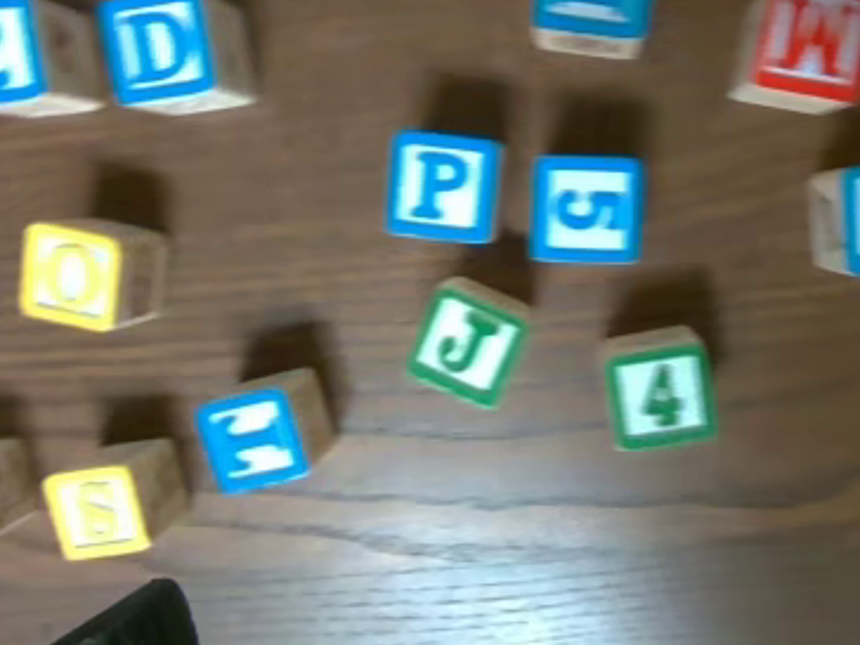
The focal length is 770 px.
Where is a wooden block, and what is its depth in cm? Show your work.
Location: (116, 499)
Edge pixels: (101, 452), (134, 550)
Apparent size = √((134 - 101)² + (550 - 452)²) = 103 px
Real size ≈ 3.5 cm
Depth = focal length × real size / apparent size = 770 × 3.5 / 103 = 26.2 cm
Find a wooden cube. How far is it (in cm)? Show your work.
Location: (95, 261)
Edge pixels: (90, 328), (98, 220)
Apparent size = √((98 - 90)² + (328 - 220)²) = 108 px
Real size ≈ 3.4 cm
Depth = focal length × real size / apparent size = 770 × 3.4 / 108 = 24.2 cm
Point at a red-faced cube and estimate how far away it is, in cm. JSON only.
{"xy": [816, 17], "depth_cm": 20.8}
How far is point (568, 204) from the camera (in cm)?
22.2
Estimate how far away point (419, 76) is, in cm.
24.8
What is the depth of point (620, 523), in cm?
27.0
